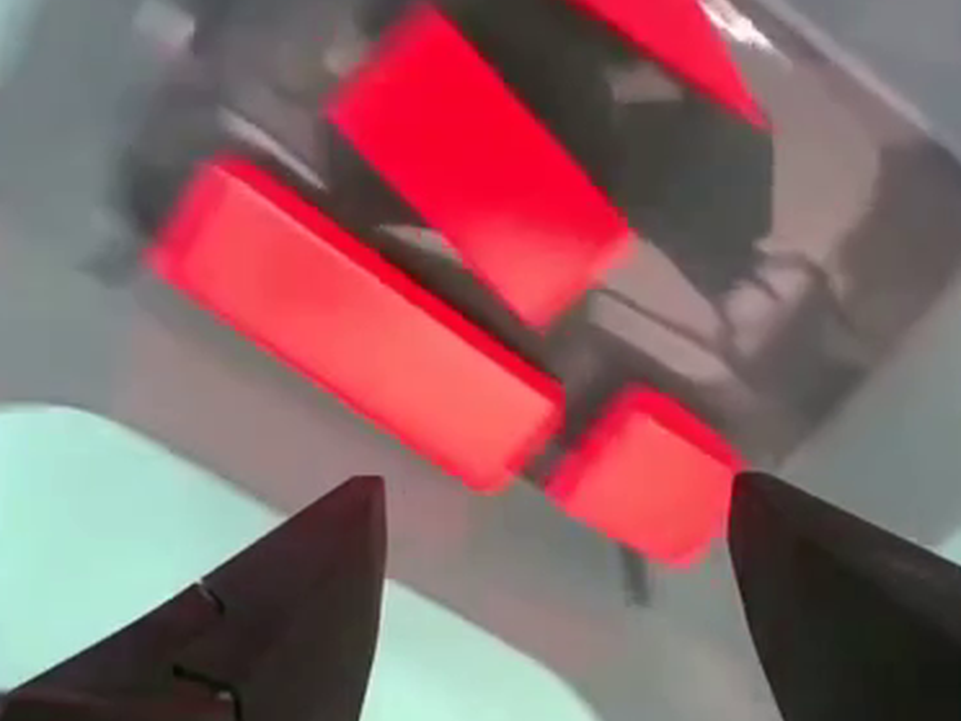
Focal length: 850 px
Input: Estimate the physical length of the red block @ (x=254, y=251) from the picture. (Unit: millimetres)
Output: 94 millimetres
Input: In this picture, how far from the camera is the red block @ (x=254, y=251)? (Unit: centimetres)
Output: 18.0 centimetres
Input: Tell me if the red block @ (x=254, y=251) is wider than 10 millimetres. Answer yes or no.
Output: yes
